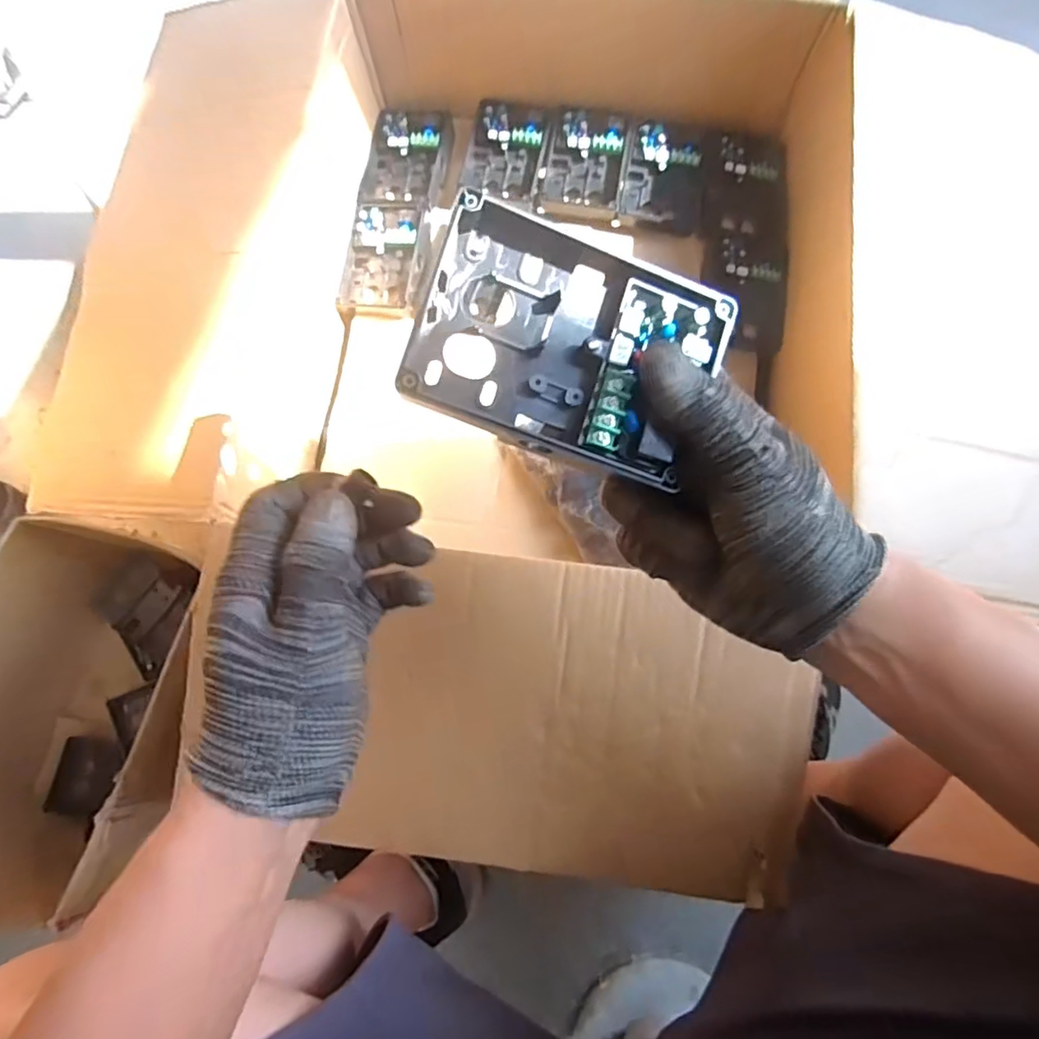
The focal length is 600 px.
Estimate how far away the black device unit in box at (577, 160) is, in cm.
67.1
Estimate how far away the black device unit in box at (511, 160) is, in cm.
67.4
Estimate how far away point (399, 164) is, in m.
0.658
